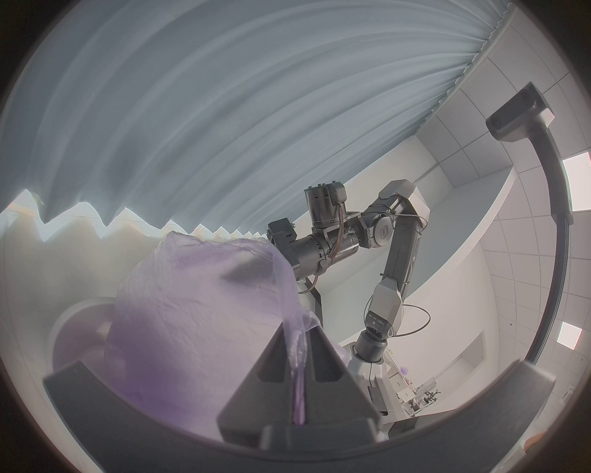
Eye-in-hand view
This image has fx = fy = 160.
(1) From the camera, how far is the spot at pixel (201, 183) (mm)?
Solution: Around 475 mm.
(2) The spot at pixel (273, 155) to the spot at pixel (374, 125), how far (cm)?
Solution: Around 82.5 cm.
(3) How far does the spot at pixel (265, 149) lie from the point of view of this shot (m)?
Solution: Around 0.590 m.
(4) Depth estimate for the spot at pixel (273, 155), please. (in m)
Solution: Around 0.611 m.
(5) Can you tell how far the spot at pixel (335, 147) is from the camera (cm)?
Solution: Around 91.5 cm.
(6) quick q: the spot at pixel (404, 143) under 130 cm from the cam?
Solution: No.
